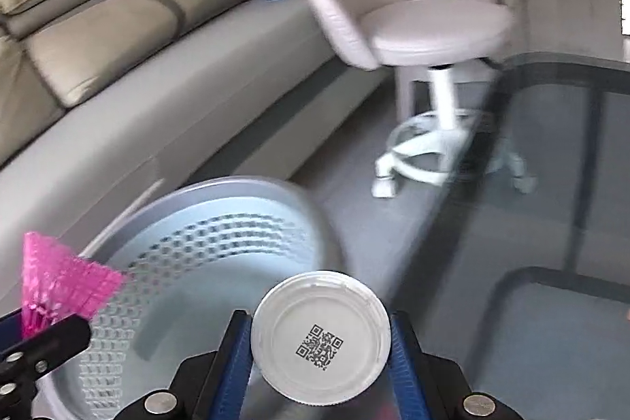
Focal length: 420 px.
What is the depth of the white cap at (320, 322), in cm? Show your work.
Real size ≈ 4.0 cm
Opposite edges: (320, 271), (320, 405)
Size in pixels = 405 - 271 = 134 px
Distance = focal length · real size / size in pixels = 420 · 4.0 / 134 = 12.5 cm
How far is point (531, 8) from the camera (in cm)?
205.6
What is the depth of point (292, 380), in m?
0.117
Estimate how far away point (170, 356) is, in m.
0.438
